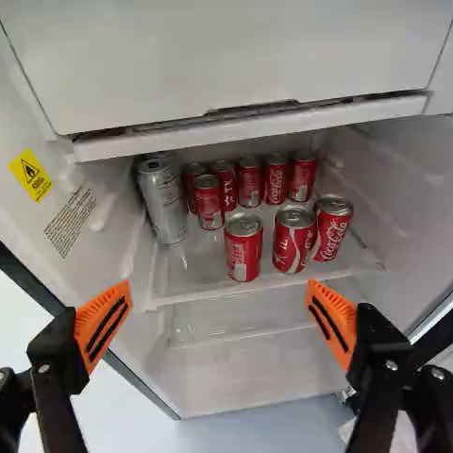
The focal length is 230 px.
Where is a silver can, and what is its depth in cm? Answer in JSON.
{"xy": [159, 184], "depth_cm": 37.1}
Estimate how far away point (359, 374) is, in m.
0.114
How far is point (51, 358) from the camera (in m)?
0.104
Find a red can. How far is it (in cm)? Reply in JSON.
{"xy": [243, 230], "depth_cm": 31.1}
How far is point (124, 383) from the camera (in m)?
0.628
